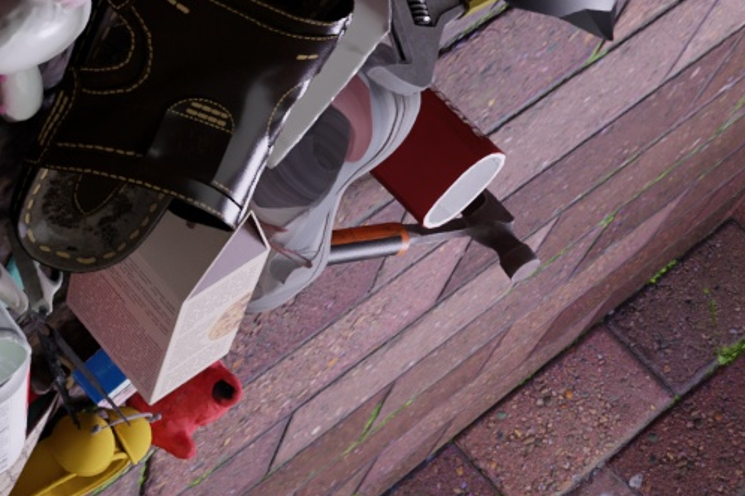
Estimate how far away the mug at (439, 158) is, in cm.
105.6
